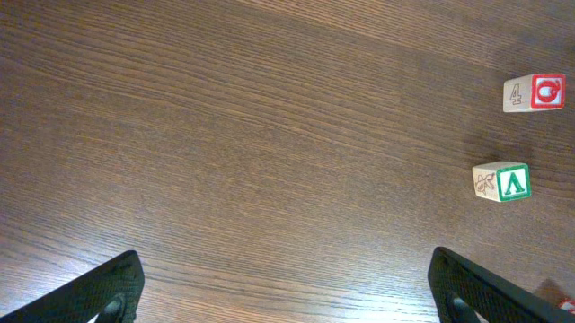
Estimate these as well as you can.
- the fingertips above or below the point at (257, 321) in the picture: above
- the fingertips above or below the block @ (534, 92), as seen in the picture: below
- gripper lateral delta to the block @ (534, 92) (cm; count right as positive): 21.2
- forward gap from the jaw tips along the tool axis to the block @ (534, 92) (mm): 179
